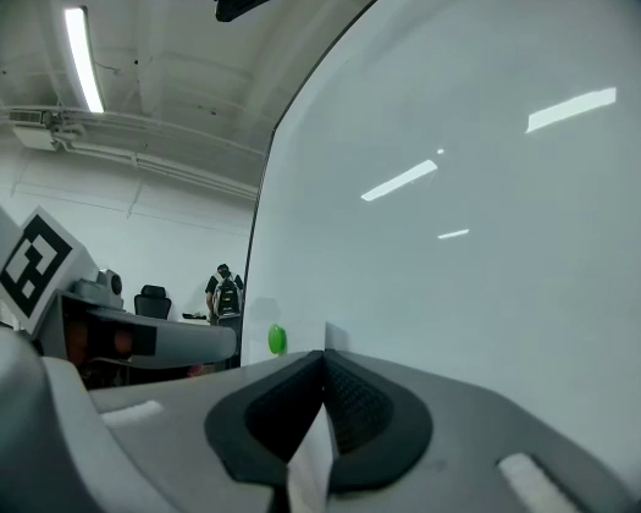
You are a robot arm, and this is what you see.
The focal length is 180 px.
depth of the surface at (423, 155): 7.4 centimetres
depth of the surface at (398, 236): 8.1 centimetres
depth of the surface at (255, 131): 259.6 centimetres
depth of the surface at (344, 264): 11.1 centimetres
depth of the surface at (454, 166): 6.1 centimetres
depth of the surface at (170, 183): 235.6 centimetres
